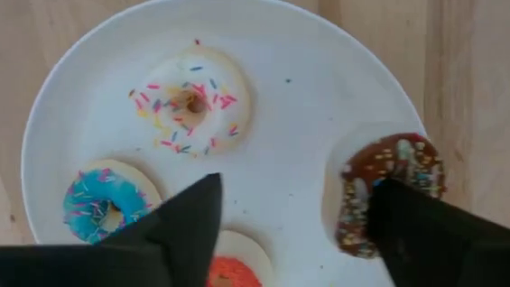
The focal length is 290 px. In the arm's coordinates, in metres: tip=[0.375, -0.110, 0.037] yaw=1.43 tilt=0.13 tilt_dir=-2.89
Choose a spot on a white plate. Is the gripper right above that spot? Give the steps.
White plate: pixel (288, 70)
Going straight down, the gripper lands at: (287, 150)
Gap right in the image ≈ 0.001 m
Gap up in the image ≈ 0.038 m
Image right, in the arm's axes = (cos(yaw), sin(yaw)) = (cos(1.43), sin(1.43)) = (0.140, 0.990)
Image up, in the arm's axes = (-sin(yaw), cos(yaw)) = (-0.990, 0.140)
Move = gap right × image right + gap up × image up = 0.001 × (0.140, 0.990) + 0.038 × (-0.990, 0.140) = (-0.037, 0.006) m
Goal = tip + move = (0.375, -0.110) + (-0.037, 0.006) = (0.338, -0.104) m
Length of the move = √((-0.037)² + 0.006²) = 0.037 m
Lined up (within 0.02 m)? 0.037 ≥ 0.02, so no
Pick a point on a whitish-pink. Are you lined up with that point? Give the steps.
Whitish-pink: pixel (190, 111)
Going straight down, the gripper lands at: (287, 150)
Gap right in the image ≈ -0.043 m
Gap up in the image ≈ 0.021 m
Image right, in the arm's axes = (cos(yaw), sin(yaw)) = (cos(1.43), sin(1.43)) = (0.140, 0.990)
Image up, in the arm's axes = (-sin(yaw), cos(yaw)) = (-0.990, 0.140)
Move = gap right × image right + gap up × image up = -0.043 × (0.140, 0.990) + 0.021 × (-0.990, 0.140) = (-0.027, -0.040) m
Goal = tip + move = (0.375, -0.110) + (-0.027, -0.040) = (0.348, -0.150) m
Length of the move = √((-0.027)² + (-0.040)²) = 0.048 m
Lined up (within 0.02 m)? 0.048 ≥ 0.02, so no
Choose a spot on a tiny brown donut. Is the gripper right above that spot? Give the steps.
Tiny brown donut: pixel (369, 162)
Going straight down, the gripper lands at: (287, 150)
Gap right in the image ≈ 0.023 m
Gap up in the image ≈ 0.014 m (as if seen from straight overhead; perspective puts the point's pixel below the landing spot)
Image right, in the arm's axes = (cos(yaw), sin(yaw)) = (cos(1.43), sin(1.43)) = (0.140, 0.990)
Image up, in the arm's axes = (-sin(yaw), cos(yaw)) = (-0.990, 0.140)
Move = gap right × image right + gap up × image up = 0.023 × (0.140, 0.990) + 0.014 × (-0.990, 0.140) = (-0.011, 0.025) m
Goal = tip + move = (0.375, -0.110) + (-0.011, 0.025) = (0.364, -0.085) m
Length of the move = √((-0.011)² + 0.025²) = 0.027 m
Lined up (within 0.02 m)? 0.027 ≥ 0.02, so no
